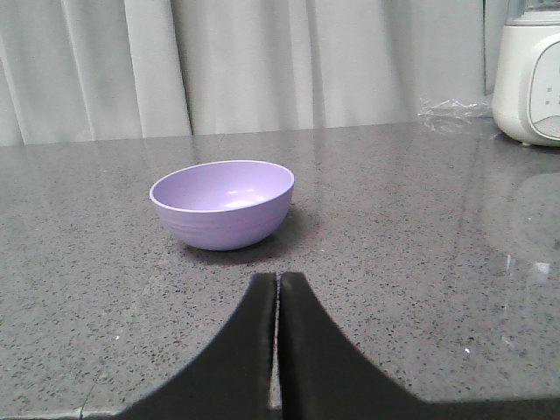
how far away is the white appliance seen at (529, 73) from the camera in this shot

22.2 inches

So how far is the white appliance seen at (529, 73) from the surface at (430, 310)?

16.3 inches

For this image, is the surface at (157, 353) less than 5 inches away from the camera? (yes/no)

No

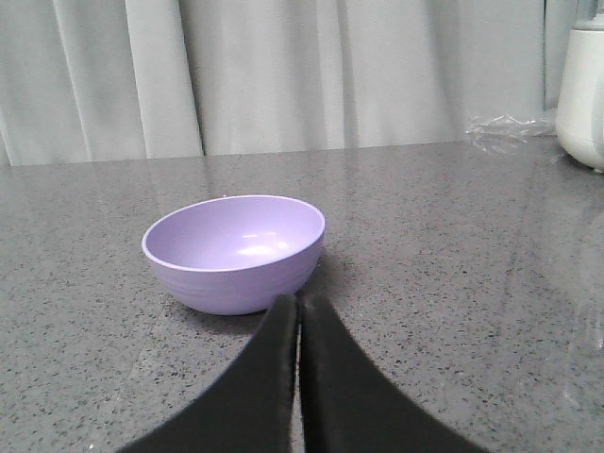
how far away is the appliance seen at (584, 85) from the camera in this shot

21.1 inches

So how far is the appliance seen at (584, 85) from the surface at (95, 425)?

22.7 inches

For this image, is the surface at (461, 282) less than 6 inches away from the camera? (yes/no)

No

